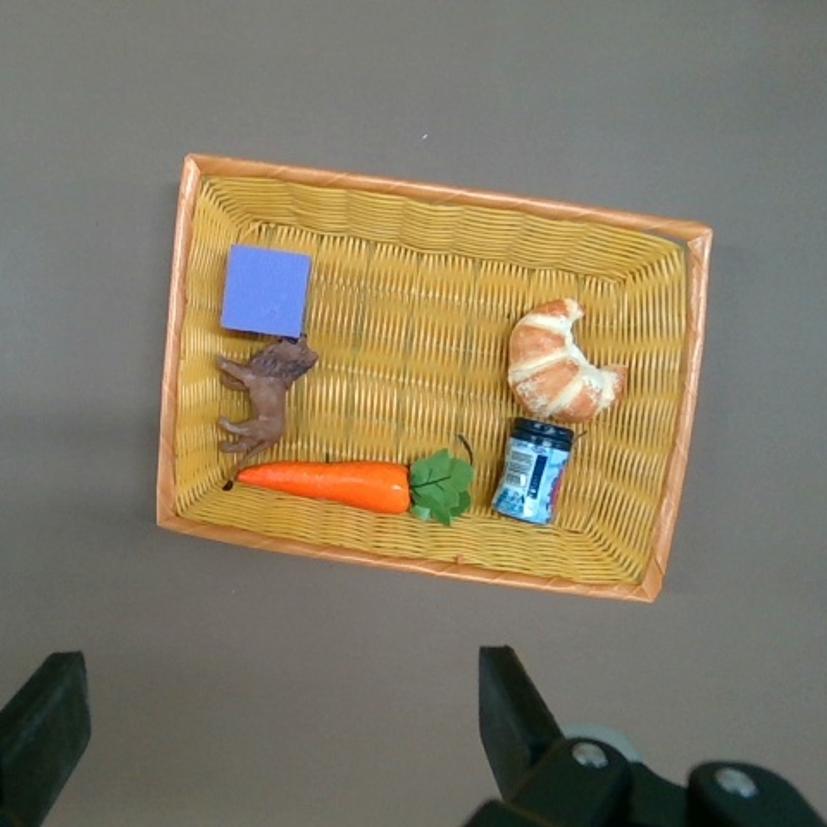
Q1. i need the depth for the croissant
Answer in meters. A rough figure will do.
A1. 0.50

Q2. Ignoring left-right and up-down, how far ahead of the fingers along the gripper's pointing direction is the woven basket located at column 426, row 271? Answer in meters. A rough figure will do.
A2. 0.40

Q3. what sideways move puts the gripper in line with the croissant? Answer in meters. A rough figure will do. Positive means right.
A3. 0.19

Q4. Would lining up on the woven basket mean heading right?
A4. Yes.

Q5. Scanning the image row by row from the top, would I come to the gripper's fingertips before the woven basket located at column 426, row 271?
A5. No.

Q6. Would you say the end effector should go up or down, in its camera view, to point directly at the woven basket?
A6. up

